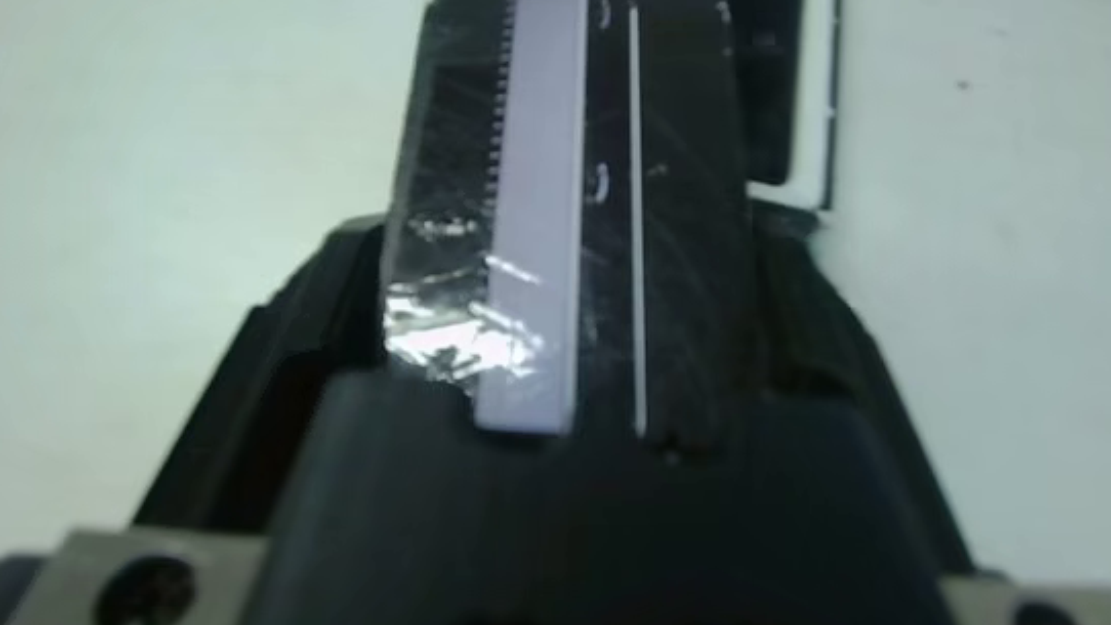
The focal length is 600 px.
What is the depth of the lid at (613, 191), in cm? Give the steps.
Real size ≈ 5.2 cm
Edge pixels: (399, 189), (746, 193)
Apparent size = √((746 − 399)² + (193 − 189)²) = 347 px
Depth = focal length × real size / apparent size = 600 × 5.2 / 347 = 9.0 cm
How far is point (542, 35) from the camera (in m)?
0.103
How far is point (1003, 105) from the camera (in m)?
0.182
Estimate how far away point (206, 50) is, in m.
0.185
